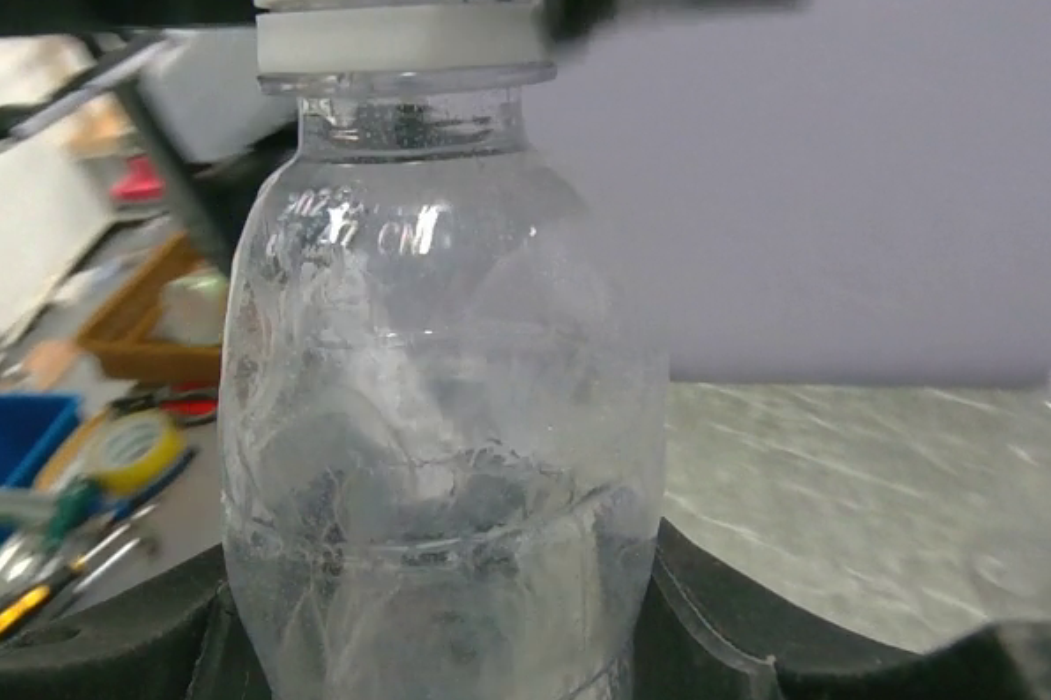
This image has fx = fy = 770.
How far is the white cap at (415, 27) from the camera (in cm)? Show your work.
Real size ≈ 3.0 cm
Edge pixels: (258, 27), (538, 27)
Size in pixels = 538 - 258 = 280 px
Distance = focal length · real size / size in pixels = 770 · 3.0 / 280 = 8.2 cm
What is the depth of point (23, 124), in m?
0.749
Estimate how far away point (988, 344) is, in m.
0.712
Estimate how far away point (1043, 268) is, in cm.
64.9
